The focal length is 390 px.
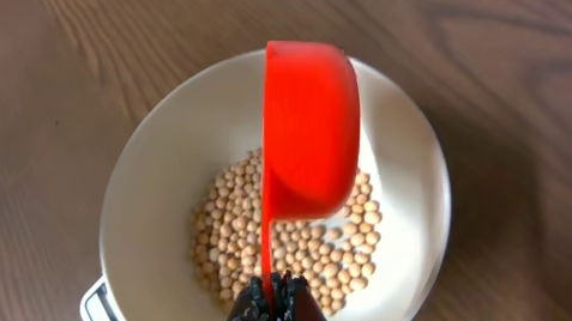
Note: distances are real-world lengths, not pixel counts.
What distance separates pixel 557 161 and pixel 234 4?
30.1cm

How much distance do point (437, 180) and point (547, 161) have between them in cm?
13.9

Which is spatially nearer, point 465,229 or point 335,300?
point 335,300

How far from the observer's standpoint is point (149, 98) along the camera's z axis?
0.362 metres

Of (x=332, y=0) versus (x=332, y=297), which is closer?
(x=332, y=297)

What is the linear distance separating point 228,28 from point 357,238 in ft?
0.821

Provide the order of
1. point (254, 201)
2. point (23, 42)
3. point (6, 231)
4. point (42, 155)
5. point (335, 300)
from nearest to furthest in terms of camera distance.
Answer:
point (335, 300) < point (254, 201) < point (6, 231) < point (42, 155) < point (23, 42)

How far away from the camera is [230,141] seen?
0.253 meters

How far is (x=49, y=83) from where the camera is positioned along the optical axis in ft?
1.341

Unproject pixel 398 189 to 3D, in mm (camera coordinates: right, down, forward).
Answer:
(56, 15, 199)

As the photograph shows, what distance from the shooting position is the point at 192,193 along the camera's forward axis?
0.248m

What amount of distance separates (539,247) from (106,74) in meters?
0.394

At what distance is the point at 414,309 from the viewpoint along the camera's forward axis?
5.61 inches

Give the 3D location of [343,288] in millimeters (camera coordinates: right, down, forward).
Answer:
(31, 69, 208)

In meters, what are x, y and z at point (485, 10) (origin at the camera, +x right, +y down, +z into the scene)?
(0.153, -0.116, 0.313)

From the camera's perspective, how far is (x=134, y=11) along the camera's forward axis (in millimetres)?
422

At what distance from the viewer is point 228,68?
0.219 m

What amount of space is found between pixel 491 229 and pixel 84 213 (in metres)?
0.312

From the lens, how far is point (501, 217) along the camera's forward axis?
0.246 m

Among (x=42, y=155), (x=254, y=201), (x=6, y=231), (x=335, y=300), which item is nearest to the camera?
(x=335, y=300)

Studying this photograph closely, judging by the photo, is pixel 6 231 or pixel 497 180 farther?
pixel 6 231

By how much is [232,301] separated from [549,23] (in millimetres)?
296

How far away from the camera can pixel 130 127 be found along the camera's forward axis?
1.161ft
